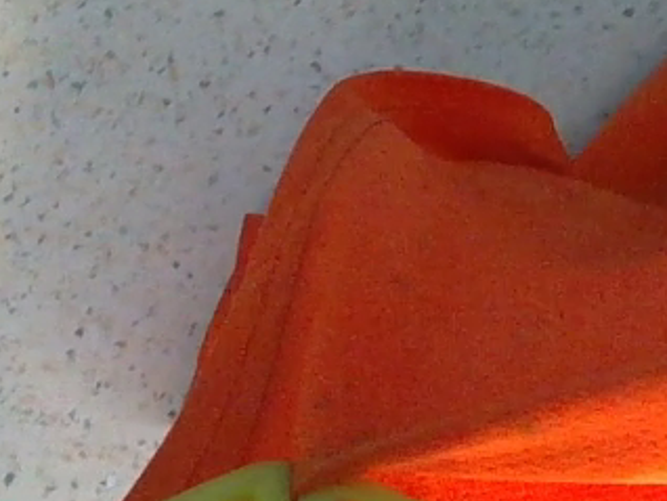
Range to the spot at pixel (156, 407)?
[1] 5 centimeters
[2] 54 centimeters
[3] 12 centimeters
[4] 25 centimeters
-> 4
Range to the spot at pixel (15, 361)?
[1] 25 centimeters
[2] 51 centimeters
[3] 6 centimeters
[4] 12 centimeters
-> 1
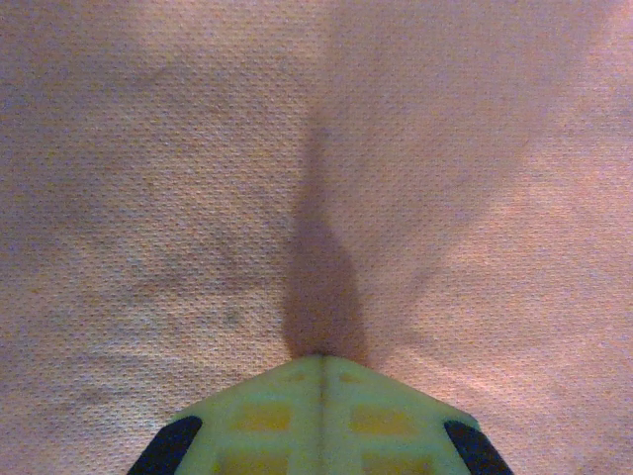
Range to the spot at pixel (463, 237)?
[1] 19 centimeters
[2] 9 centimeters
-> 2
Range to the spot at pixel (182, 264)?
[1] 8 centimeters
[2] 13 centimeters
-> 1
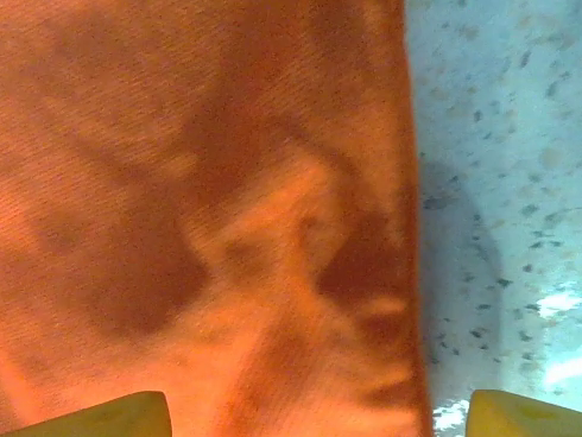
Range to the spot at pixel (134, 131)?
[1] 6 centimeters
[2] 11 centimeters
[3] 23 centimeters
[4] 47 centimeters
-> 2
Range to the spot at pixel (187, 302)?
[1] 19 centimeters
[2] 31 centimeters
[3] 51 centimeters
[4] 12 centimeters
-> 4
